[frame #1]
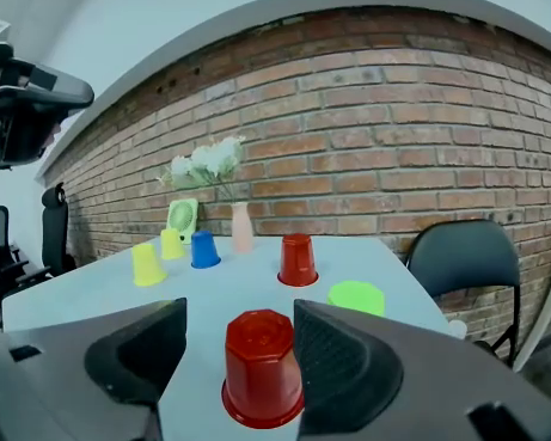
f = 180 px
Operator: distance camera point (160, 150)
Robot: 59.3 centimetres
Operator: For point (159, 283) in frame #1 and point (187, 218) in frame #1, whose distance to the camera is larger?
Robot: point (187, 218) in frame #1
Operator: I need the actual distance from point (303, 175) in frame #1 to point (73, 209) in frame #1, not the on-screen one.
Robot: 170.6 centimetres
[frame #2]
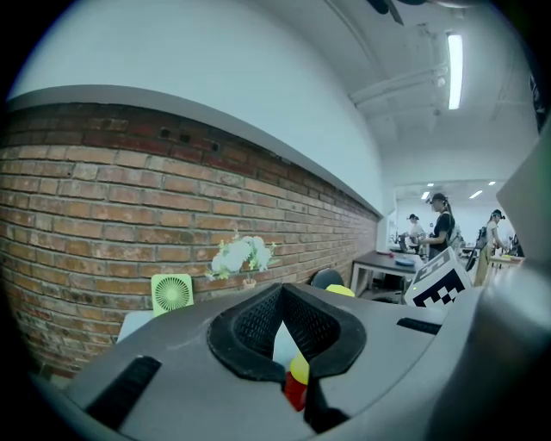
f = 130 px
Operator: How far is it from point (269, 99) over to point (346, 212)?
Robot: 111.9 centimetres
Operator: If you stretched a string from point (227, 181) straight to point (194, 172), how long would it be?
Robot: 13.0 centimetres
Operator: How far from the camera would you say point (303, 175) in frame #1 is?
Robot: 50.8 centimetres
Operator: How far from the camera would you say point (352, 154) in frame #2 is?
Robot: 97.8 centimetres
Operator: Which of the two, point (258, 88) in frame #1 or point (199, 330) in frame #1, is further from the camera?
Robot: point (258, 88) in frame #1
